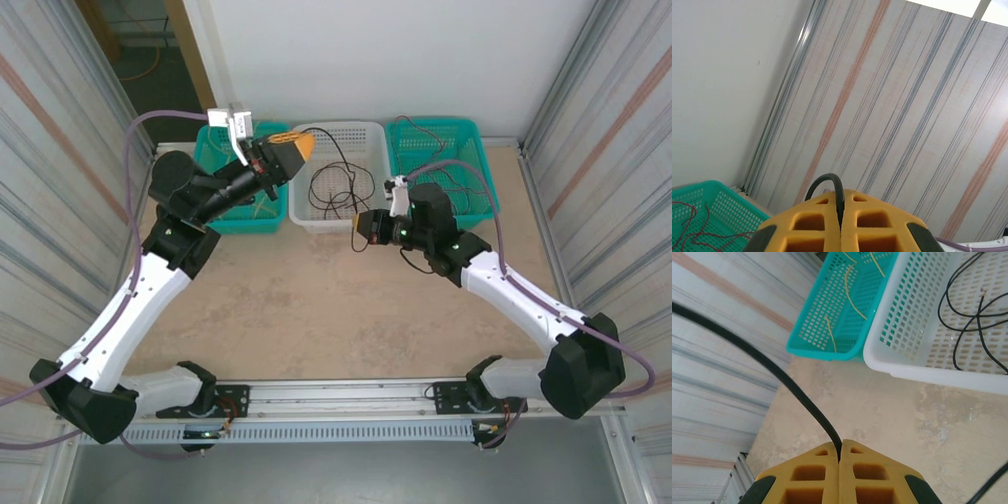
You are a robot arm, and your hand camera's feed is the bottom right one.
how far in front of the tool tip is the white basket at (903, 330), along the approach
Report lengths in m. No need to be exact. 0.26
right of the claw: the white basket at (903, 330)? (yes/no) yes
